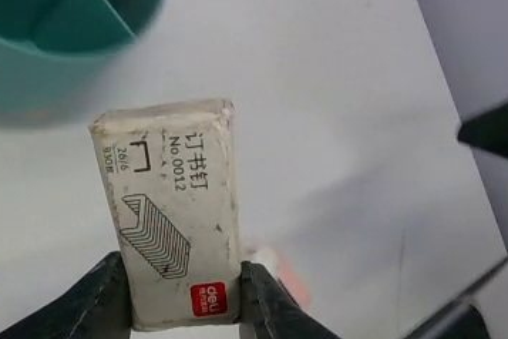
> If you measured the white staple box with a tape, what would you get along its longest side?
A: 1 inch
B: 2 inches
B
